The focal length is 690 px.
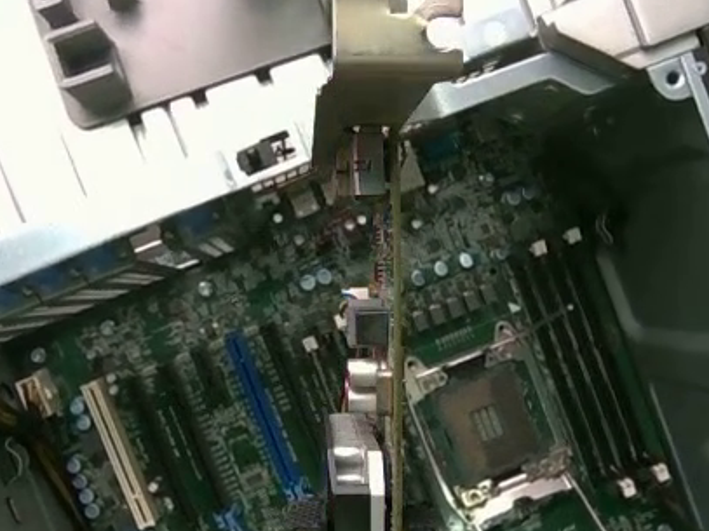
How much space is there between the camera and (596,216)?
0.382m

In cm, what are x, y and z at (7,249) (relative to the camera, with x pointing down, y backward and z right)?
(-0.5, -22.8, -11.8)

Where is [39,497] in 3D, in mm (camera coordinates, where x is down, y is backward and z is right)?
(121, -342, -165)

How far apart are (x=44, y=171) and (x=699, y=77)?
33.5 centimetres

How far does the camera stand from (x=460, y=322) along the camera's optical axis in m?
0.389

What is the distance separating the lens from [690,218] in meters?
0.291

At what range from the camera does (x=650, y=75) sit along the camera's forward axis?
0.253 metres

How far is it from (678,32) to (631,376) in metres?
0.210

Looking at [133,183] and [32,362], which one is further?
[32,362]

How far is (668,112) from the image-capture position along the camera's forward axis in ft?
0.906

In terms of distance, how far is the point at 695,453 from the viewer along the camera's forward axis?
36.9cm

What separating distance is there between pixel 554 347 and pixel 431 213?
104 millimetres

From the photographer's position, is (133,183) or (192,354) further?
(192,354)

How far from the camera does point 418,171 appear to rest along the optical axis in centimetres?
36.3

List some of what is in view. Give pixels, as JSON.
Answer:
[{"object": "gpu", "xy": [380, 463]}]

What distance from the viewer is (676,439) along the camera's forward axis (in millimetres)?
383

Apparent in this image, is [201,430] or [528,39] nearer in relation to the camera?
[528,39]

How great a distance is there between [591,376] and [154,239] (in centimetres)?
25.7
